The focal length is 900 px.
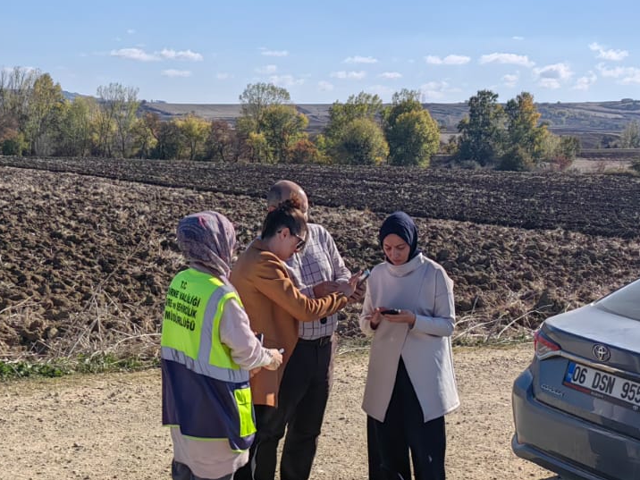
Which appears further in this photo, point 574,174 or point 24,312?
point 574,174

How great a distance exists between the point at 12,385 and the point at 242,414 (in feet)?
16.0

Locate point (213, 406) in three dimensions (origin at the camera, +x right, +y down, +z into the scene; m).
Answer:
(-0.47, 0.73, 3.98)

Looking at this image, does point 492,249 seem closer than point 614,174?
Yes

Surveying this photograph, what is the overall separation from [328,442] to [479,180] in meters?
51.2

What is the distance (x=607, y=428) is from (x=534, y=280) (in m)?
13.9

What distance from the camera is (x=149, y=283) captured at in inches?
649

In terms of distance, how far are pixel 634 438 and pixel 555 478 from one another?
1603 mm

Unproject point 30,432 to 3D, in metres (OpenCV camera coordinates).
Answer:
(-2.17, 1.45, 6.81)

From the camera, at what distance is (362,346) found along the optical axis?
10.8 meters

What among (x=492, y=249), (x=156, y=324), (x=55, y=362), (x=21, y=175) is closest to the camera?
(x=55, y=362)

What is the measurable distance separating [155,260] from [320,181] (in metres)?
33.5

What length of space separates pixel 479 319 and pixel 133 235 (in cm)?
1118

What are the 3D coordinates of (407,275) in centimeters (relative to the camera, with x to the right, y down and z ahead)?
(49, 20, 499)

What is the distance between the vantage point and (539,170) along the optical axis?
79572 mm

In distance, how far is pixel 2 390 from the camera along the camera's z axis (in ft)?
26.4

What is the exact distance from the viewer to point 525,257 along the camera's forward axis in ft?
71.5

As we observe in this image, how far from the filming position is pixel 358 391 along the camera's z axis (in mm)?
8363

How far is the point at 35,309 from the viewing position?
44.7 feet

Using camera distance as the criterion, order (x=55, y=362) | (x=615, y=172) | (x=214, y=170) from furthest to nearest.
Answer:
1. (x=615, y=172)
2. (x=214, y=170)
3. (x=55, y=362)

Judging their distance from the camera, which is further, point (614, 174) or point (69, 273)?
point (614, 174)

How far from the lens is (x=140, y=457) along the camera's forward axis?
20.8 ft

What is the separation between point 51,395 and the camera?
7.87 meters
